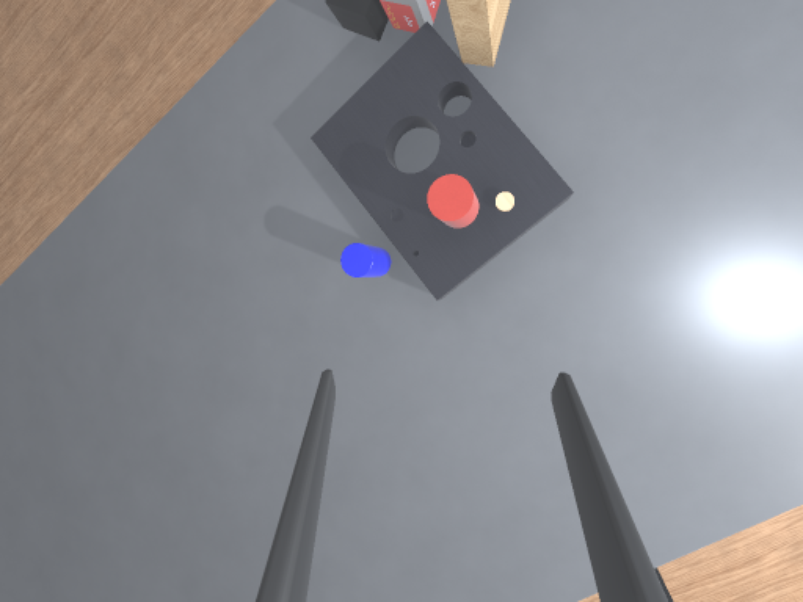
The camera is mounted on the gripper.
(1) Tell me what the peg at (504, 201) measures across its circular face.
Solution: Around 1.4 cm
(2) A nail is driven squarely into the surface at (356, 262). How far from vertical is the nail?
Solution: Around 0 degrees
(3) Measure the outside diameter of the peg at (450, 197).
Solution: Around 3.3 cm
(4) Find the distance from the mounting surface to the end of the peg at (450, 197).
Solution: Around 4.5 cm
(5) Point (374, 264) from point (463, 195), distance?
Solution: Around 9.2 cm
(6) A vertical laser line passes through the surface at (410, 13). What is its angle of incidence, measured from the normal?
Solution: Around 90 degrees
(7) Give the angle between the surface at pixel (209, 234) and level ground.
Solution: Around 0 degrees
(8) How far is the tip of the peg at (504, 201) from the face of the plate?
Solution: Around 0.6 cm
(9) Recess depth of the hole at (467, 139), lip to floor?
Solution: Around 0.8 cm
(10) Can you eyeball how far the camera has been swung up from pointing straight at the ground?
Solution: Around 16 degrees
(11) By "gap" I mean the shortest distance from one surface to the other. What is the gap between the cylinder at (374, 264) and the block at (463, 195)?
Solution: Around 1.3 cm
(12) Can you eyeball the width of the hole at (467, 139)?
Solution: Around 1.3 cm
